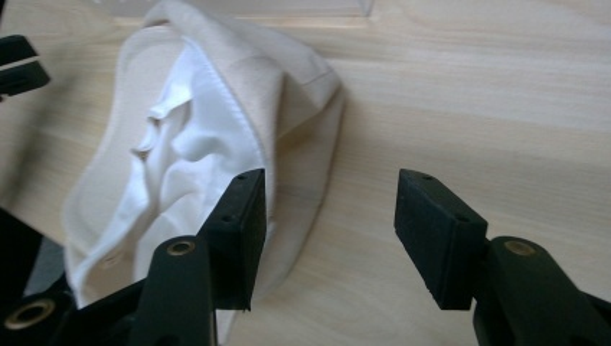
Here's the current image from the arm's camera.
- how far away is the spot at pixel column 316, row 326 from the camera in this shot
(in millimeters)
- Around 193 millimeters.
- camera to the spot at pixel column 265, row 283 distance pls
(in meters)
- The depth is 0.200 meters.
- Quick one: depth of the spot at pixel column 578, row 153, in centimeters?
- Looks like 14.9 centimeters.
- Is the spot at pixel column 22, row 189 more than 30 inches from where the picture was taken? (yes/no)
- No
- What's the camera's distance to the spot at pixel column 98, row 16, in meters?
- Estimated at 0.351 meters.
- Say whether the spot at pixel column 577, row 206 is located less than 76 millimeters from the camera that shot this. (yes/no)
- No
